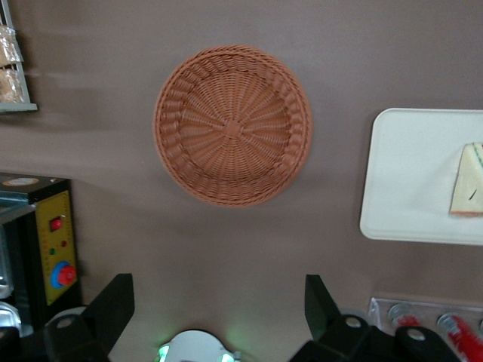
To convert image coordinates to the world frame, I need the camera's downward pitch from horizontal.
75 deg
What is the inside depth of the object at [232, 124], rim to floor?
4.6 centimetres
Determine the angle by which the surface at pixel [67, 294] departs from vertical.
2 deg
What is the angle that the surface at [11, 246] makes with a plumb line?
80 deg
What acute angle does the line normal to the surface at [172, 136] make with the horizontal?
36 deg
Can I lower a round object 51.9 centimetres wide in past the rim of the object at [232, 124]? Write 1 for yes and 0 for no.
0
